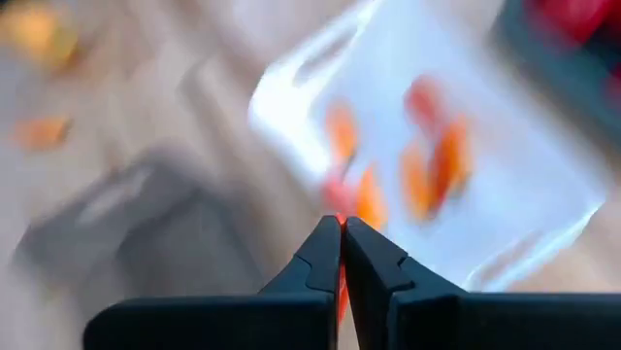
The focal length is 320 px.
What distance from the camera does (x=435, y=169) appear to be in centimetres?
26.3

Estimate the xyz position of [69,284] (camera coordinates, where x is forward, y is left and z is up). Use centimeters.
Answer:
(29.4, 23.3, -10.2)

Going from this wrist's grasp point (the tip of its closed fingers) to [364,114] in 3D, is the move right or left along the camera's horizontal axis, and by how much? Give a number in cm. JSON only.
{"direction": "right", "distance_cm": 3.3}

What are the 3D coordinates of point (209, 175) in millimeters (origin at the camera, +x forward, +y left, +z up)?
(296, 101, 0)

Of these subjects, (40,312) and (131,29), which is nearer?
(40,312)

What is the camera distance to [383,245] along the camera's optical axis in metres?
0.080

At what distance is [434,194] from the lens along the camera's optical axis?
260 mm

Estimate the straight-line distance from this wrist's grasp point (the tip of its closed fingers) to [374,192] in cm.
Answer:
15.7

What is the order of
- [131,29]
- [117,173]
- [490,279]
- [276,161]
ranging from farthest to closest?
[131,29] > [117,173] > [276,161] > [490,279]

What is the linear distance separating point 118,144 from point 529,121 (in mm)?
385

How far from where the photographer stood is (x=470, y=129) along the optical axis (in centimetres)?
26.9

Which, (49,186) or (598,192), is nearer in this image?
(598,192)

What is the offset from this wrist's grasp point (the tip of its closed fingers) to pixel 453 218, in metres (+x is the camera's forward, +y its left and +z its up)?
(0.143, -0.100, -0.016)

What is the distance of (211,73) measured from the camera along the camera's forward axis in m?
0.318

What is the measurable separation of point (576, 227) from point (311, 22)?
0.960ft

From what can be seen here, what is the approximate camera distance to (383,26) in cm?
30.0

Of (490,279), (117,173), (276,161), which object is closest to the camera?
(490,279)

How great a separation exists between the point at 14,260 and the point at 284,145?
0.291 m

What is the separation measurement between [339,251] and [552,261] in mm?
248

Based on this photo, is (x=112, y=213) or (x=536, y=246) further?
(x=112, y=213)

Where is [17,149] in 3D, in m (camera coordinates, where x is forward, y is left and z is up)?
(0.333, 0.318, 0.028)

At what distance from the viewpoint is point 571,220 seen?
0.246 m

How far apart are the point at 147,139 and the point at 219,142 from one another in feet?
0.252

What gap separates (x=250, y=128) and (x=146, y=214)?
12.8cm

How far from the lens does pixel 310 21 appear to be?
313 mm

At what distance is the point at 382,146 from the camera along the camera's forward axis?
273 mm

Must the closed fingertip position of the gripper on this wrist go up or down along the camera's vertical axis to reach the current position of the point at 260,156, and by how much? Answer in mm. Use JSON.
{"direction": "up", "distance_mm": 37}
